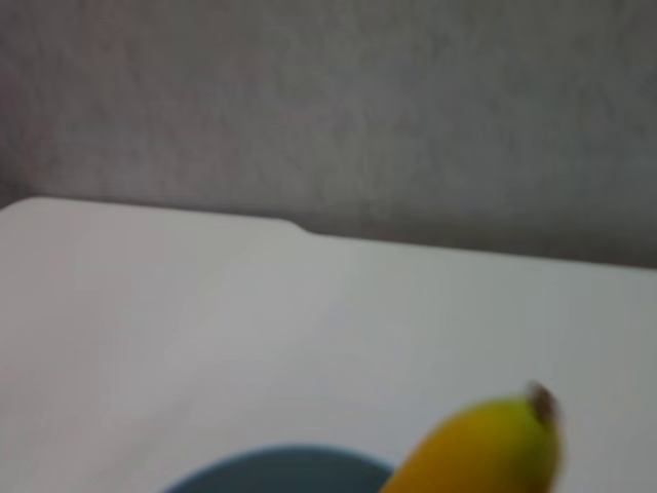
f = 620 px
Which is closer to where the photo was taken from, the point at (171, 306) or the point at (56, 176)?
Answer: point at (171, 306)
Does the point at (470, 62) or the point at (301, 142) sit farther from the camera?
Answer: point at (301, 142)
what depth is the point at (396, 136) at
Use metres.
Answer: 0.563
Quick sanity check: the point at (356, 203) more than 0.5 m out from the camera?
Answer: Yes.
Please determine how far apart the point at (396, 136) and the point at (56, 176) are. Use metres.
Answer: 0.454
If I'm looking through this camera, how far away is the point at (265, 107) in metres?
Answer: 0.606
